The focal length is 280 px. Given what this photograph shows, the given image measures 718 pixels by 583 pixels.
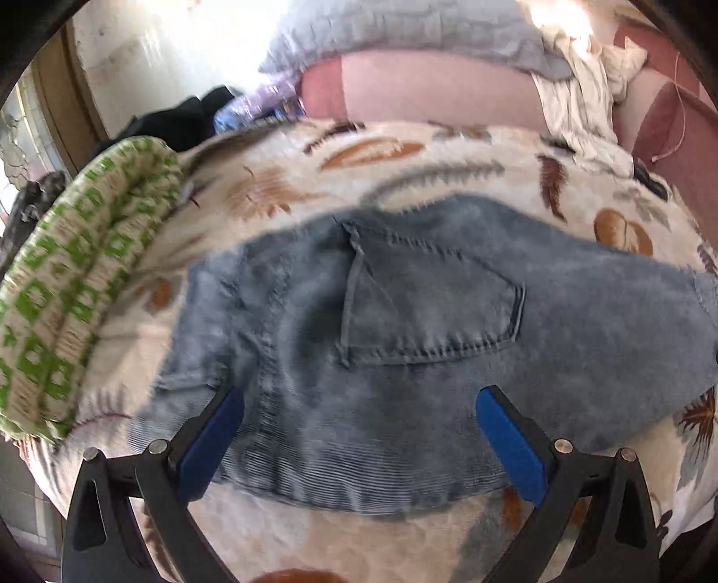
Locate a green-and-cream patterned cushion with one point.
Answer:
[76,287]

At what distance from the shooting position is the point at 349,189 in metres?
0.324

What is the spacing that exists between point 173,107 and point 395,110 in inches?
21.57

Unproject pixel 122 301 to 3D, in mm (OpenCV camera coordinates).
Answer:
(-294, -10, 250)

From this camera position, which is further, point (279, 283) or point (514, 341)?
point (279, 283)

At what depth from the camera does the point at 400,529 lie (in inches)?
4.73

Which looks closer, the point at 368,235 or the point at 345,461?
the point at 345,461

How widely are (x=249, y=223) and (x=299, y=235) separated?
14.6cm

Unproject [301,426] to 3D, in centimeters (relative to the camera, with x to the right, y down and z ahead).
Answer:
(-2.8, 5.9, 12.7)

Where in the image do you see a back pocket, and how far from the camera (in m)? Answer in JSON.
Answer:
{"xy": [431, 305], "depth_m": 0.167}

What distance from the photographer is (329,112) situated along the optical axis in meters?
0.459

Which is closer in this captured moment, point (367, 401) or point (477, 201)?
point (367, 401)

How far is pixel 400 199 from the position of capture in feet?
0.985

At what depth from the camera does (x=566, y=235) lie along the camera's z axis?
21.1 centimetres

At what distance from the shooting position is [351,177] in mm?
340

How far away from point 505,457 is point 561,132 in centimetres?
62.8

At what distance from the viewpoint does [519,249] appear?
20.4 centimetres

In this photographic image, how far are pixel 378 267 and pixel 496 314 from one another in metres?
0.084

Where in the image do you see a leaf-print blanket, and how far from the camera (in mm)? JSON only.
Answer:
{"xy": [395, 162], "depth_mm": 357}

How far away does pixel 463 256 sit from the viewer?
20.4 cm
